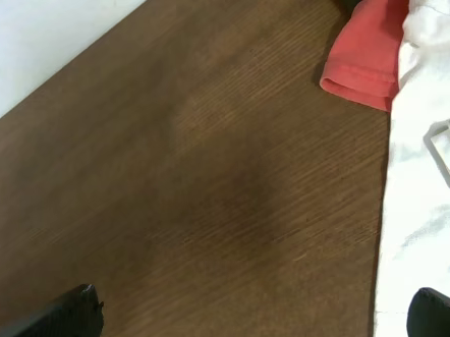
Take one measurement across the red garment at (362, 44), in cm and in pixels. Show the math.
Physical size ≈ 3.8 cm
Endpoints: (338, 37), (397, 56)
Apparent size = √((397 − 338)² + (56 − 37)²) = 62 px
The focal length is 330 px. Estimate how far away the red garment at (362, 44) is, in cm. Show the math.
Distance from the camera = focal length × physical size / apparent size = 330 × 3.8 / 62 = 20.2 cm
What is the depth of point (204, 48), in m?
0.260
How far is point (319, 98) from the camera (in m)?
0.220
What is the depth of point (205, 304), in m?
0.218
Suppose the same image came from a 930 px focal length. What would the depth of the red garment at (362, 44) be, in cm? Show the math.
Distance from the camera = focal length × physical size / apparent size = 930 × 3.8 / 62 = 57.0 cm
